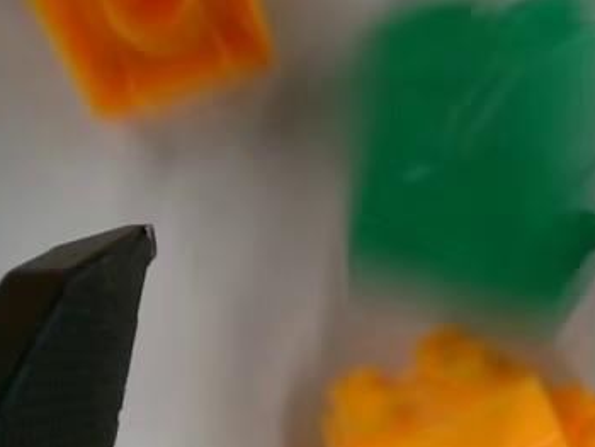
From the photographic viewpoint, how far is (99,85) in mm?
108

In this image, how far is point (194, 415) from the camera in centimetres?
12.4

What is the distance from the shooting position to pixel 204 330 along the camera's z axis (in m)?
0.123

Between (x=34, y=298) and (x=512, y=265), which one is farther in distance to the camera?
(x=512, y=265)

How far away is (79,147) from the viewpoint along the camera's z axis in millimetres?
121

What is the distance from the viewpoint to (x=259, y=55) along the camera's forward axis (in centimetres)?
11.1

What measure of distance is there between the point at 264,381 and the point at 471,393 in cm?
3.8

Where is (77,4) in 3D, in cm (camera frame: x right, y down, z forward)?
(-3.3, -3.3, 10.1)

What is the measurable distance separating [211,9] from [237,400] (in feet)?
0.225

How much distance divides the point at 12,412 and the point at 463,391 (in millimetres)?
70

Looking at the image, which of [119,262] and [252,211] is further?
[252,211]

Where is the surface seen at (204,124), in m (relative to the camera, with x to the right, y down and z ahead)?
(-0.016, -0.018, 0.120)

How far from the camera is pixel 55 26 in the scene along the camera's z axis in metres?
0.101

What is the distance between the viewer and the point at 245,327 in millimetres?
123

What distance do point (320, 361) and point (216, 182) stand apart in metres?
0.037

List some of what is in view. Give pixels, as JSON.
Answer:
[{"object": "green block", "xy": [485, 162]}]

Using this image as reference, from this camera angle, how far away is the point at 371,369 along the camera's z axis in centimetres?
12.3
